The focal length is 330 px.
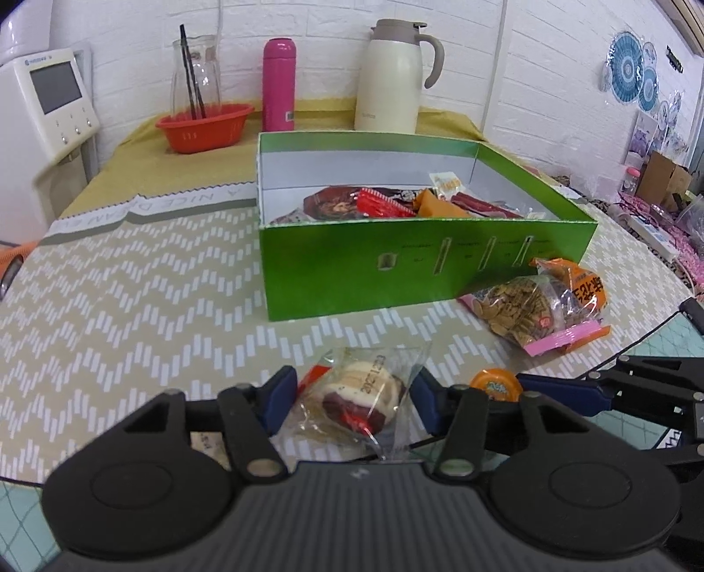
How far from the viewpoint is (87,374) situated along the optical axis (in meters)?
0.15

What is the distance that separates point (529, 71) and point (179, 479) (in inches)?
41.44

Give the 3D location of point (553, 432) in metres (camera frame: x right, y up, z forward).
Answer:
(0.055, -0.041, 0.077)

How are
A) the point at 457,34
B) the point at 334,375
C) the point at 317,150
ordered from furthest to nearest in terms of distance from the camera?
the point at 457,34, the point at 317,150, the point at 334,375

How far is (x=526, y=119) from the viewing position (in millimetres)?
792

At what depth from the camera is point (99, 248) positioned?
0.25m

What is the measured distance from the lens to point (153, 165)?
422mm

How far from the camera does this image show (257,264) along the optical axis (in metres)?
0.25

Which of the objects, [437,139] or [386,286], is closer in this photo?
[386,286]

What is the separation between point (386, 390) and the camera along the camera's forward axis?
0.14 metres

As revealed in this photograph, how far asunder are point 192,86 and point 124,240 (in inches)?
13.60

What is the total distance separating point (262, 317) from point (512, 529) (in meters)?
0.19

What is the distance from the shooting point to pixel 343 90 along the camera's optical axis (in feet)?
2.06

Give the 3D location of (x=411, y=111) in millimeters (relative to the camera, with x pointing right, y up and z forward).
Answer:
(99, 370, 592)

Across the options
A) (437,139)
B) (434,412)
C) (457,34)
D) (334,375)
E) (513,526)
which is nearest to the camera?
(513,526)

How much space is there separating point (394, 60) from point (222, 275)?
1.780ft

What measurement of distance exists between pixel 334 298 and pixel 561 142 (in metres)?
1.09

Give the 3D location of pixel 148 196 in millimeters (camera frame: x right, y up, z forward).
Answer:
(-270, 122, 336)

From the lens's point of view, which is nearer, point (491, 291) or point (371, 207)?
point (491, 291)

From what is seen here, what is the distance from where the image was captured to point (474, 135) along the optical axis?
736mm

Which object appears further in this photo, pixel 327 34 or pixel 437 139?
pixel 327 34

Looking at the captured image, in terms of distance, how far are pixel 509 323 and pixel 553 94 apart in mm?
973

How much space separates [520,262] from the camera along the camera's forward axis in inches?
9.23
